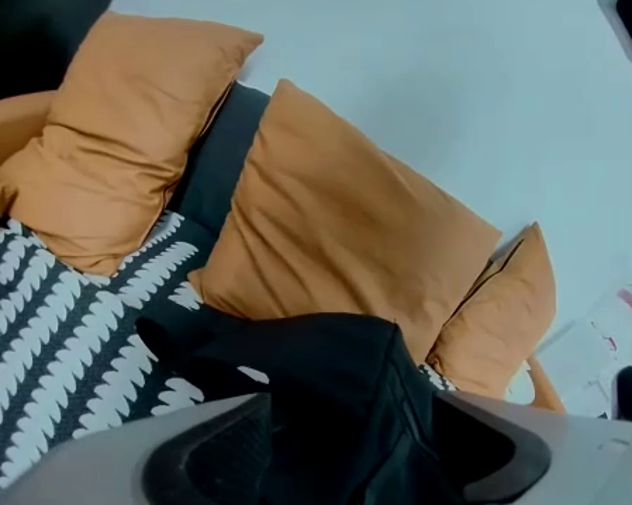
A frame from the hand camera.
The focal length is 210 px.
In the actual world, the surface at (354, 228) is how far from the surface at (345, 244)?
Answer: 26 millimetres
Tell me how far into the scene the surface at (345, 244) sits, measured from the camera.
Answer: 317 millimetres
Compute the depth of the surface at (323, 186) in camera coordinates.
Answer: 304 millimetres
